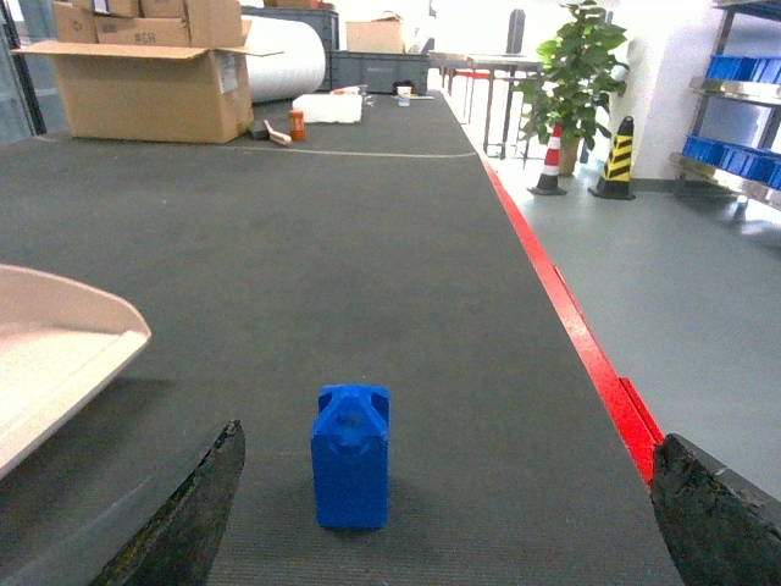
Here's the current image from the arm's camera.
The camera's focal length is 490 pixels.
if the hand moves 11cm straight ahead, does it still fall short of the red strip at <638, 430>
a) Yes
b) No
a
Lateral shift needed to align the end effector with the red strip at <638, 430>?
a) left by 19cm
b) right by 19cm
b
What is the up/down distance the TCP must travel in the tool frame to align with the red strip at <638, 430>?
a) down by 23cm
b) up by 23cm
a
